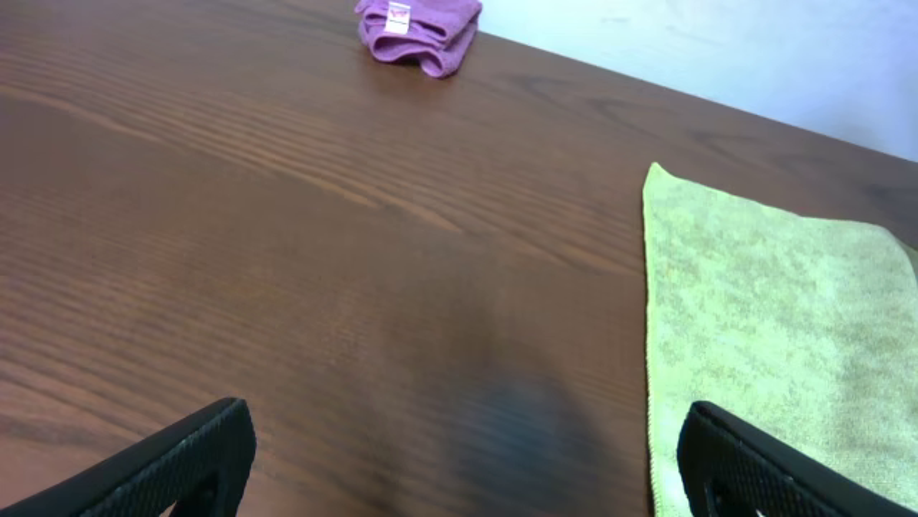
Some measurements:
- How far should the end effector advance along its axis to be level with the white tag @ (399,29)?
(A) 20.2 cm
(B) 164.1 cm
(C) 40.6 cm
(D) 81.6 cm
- (C) 40.6 cm
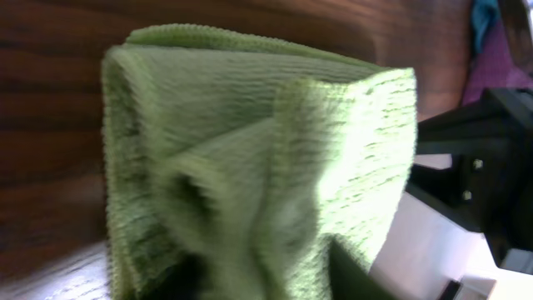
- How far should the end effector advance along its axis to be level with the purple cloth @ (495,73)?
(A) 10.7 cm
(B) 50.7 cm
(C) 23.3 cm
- (C) 23.3 cm
